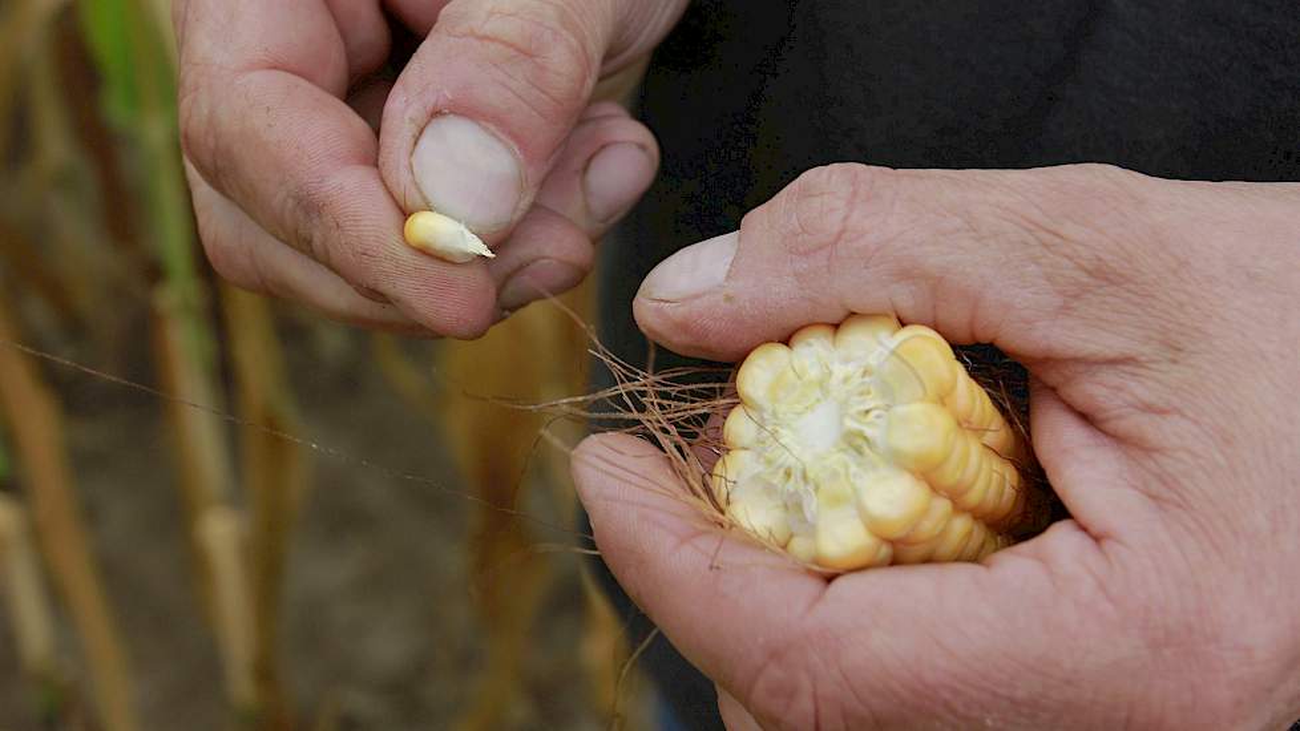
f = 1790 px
lens-to-yellow corn kernel at (444, 238) distance ... 24.7 centimeters
distance point (235, 138) to the yellow corn kernel at (444, 238) ... 3.6 centimeters
point (235, 138) minus point (1187, 293) depth ... 5.4 centimeters
point (1028, 227) depth from viewpoint ... 21.0 centimeters
estimated depth of point (294, 194) ... 25.4 centimeters
